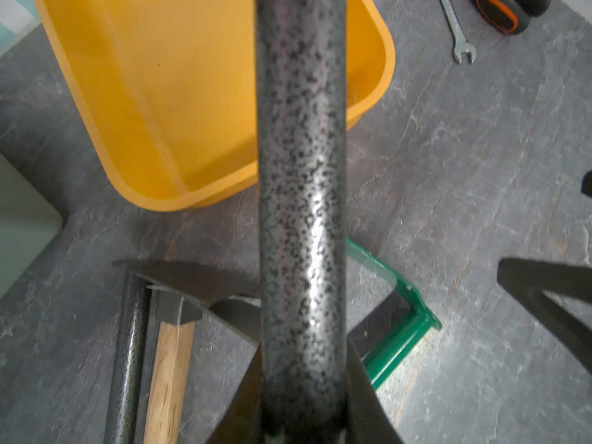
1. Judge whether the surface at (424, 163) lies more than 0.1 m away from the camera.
Yes
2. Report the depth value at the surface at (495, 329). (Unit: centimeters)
23.8
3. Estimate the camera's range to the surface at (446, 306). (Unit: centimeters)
24.3
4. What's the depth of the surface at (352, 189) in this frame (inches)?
10.2
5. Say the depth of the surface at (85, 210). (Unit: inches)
10.5
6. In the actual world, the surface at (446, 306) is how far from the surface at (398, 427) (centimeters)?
11.5
